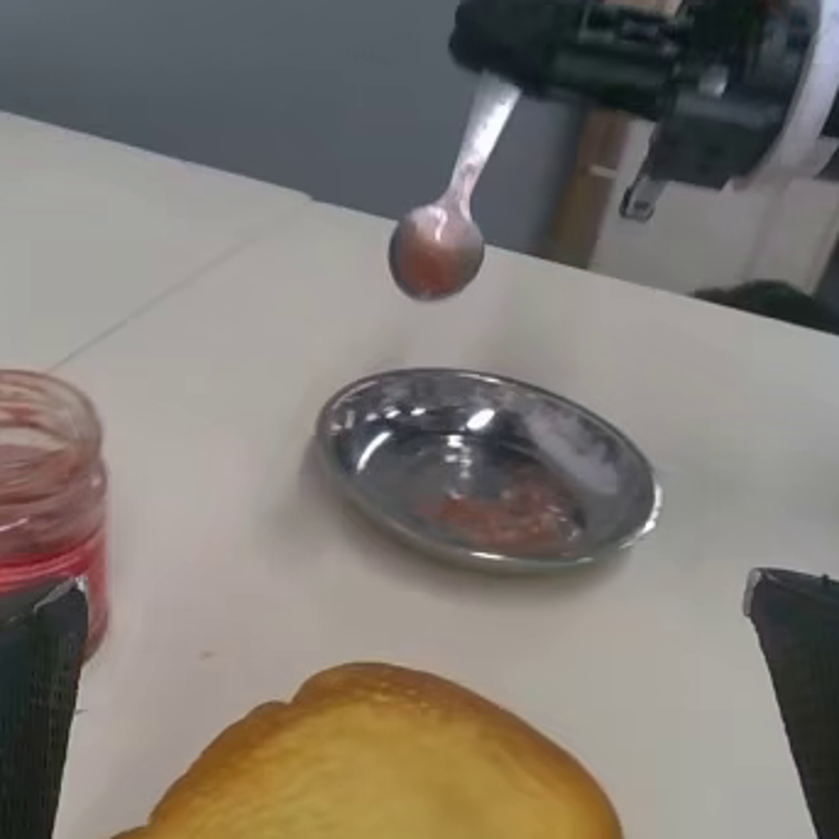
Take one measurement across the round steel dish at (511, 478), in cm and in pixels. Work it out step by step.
True size ≈ 13.5 cm
Edges: (315, 430), (657, 515)
Size in pixels = sqrt((657 - 315)^2 + (515 - 430)^2) = 352 px
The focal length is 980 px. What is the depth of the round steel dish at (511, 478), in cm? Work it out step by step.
Distance = focal length * true size / size in pixels = 980 * 13.5 / 352 = 37.6 cm
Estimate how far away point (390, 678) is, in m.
0.28
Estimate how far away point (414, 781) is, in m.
0.25
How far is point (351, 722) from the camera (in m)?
0.26
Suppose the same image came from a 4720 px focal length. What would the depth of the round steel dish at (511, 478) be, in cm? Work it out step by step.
Distance = focal length * true size / size in pixels = 4720 * 13.5 / 352 = 181.0 cm
